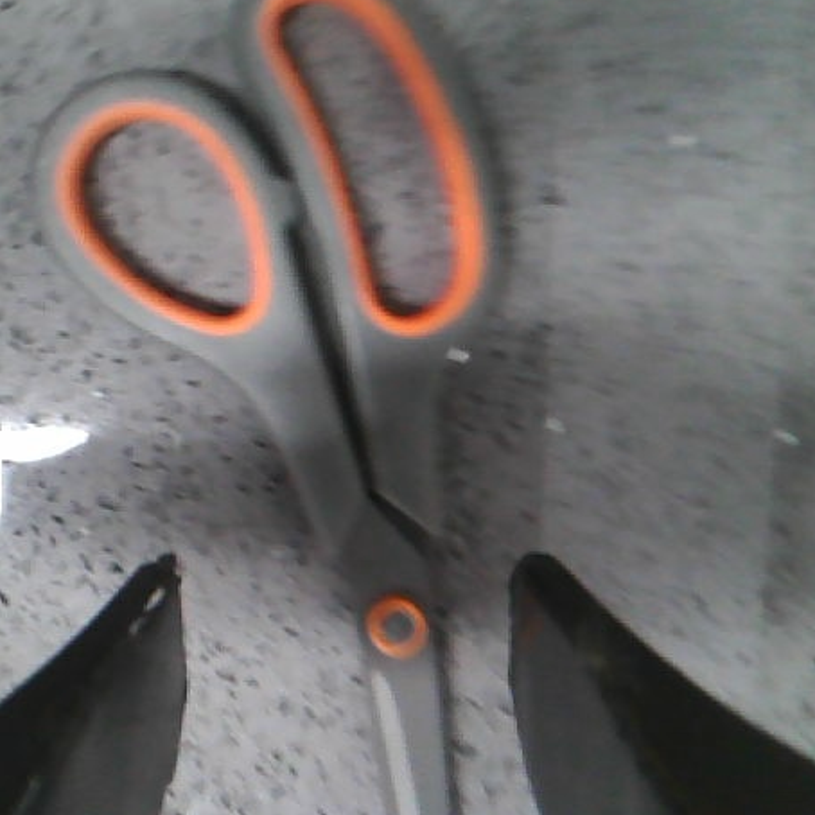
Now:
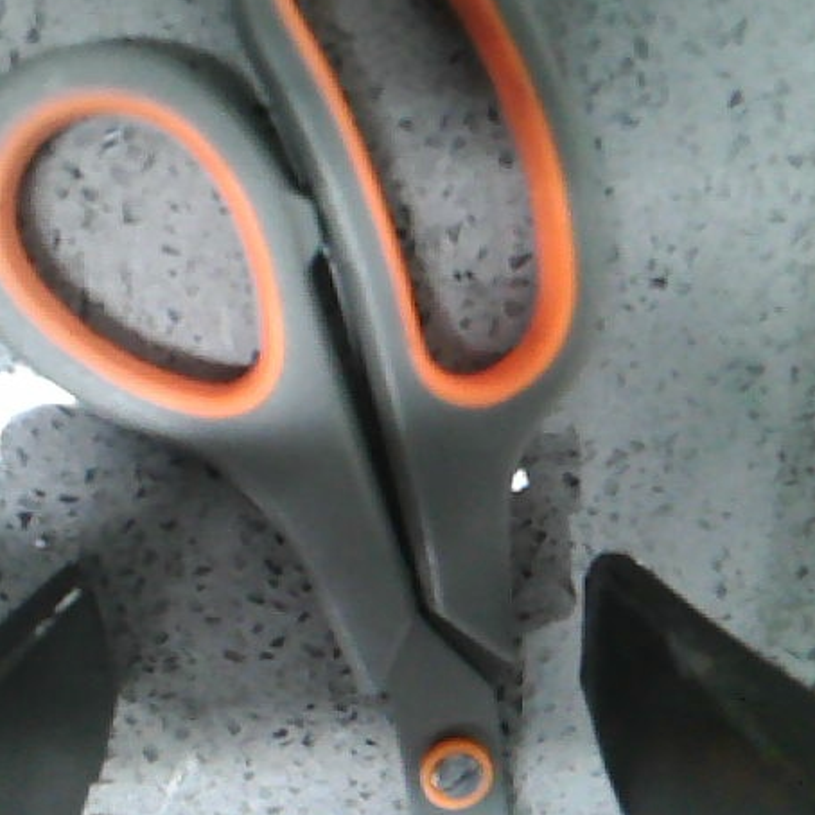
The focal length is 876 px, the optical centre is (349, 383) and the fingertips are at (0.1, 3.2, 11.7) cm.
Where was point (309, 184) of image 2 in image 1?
[288, 171]
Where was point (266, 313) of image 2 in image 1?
[256, 262]
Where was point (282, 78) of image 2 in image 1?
[270, 97]
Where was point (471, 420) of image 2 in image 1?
[405, 347]
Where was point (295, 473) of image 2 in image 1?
[276, 376]
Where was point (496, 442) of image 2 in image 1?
[425, 363]
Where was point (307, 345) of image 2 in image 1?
[284, 285]
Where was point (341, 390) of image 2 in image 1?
[310, 322]
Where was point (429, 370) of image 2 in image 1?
[375, 309]
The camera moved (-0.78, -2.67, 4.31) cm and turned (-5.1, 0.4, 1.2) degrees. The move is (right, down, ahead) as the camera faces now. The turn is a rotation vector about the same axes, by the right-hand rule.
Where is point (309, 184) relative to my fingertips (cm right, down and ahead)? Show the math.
In image 1: (288, 171)
Lens distortion: small
With the camera's turn undone = (288, 171) rotated by (5.1, -0.4, -1.2) degrees = (275, 88)
Shift in y = 88 − 184 = -96 px
Pixels from centre = 88 − 383 = -295 px
Depth = (focal length × move down − pixels from centre × move ahead) / shift = (876 × (-2.67) − (-295) × 4.31) / (-96) = (-2338.92 − (-1271.45)) / (-96) = -1067.47 / (-96) = 11.1 cm
Right of the camera = (x − centre x) × depth / focal length = (309 − 349) × 11.1 / 876 = -0.5 cm
Down from the camera = (y − centre y) × depth / focal length = (184 − 383) × 11.1 / 876 = -2.5 cm
From the fingertips = (right, down, depth) − fingertips = (-0.5, -2.5, 11.1) − (0.1, 3.2, 11.7) = (-0.6, -5.7, -0.6) cm
Is that point where the fingertips would close? no
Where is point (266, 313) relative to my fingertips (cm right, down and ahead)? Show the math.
In image 1: (256, 262)
Lens distortion: small
With the camera's turn undone = (256, 262) rotated by (5.1, -0.4, -1.2) degrees = (245, 183)
Shift in y = 183 − 313 = -130 px
Pixels from centre = 183 − 383 = -200 px
Depth = (focal length × move down − pixels from centre × move ahead) / shift = (876 × (-2.67) − (-200) × 4.31) / (-130) = (-2338.92 − (-862)) / (-130) = -1476.92 / (-130) = 11.4 cm
Right of the camera = (x − centre x) × depth / focal length = (266 − 349) × 11.4 / 876 = -1.1 cm
Down from the camera = (y − centre y) × depth / focal length = (313 − 383) × 11.4 / 876 = -0.9 cm
From the fingertips = (right, down, depth) − fingertips = (-1.1, -0.9, 11.4) − (0.1, 3.2, 11.7) = (-1.2, -4.1, -0.3) cm
Is that point where the fingertips would close? no
